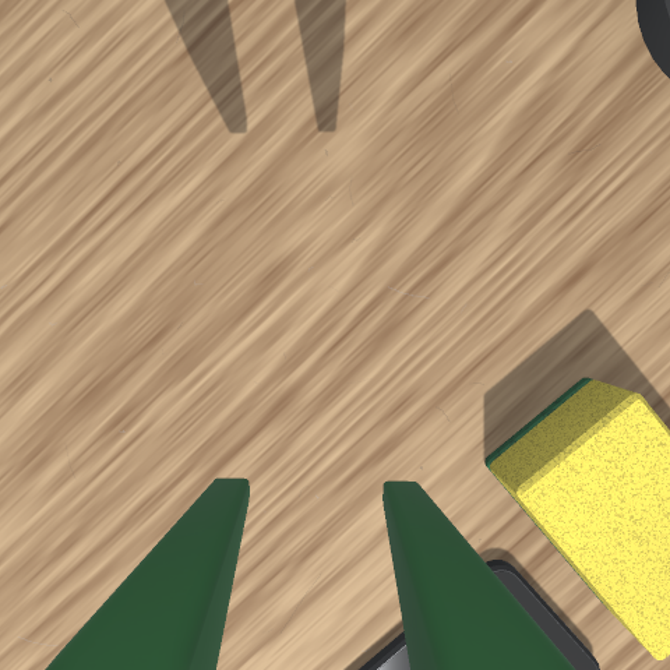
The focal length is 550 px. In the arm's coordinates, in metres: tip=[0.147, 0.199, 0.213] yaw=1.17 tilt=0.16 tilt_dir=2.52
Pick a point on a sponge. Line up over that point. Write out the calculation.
Sponge: pixel (630, 512)
Where the gripper would land: (307, 382)
Offset right in the picture ≈ 0.122 m
Offset up in the picture ≈ -0.042 m
Picture right, in the arm's axes = (cos(yaw), sin(yaw)) = (cos(1.17), sin(1.17)) = (0.390, 0.921)
Picture up, in the arm's axes = (-sin(yaw), cos(yaw)) = (-0.921, 0.390)
Move = offset right × picture right + offset up × picture up = 0.122 × (0.390, 0.921) + (-0.042) × (-0.921, 0.390) = (0.086, 0.096) m
Target = tip + move = (0.147, 0.199) + (0.086, 0.096) = (0.233, 0.295) m
Distance to move = √(0.086² + 0.096²) = 0.129 m
Lined up before the move (within 0.02 m)? 0.129 ≥ 0.02, so no
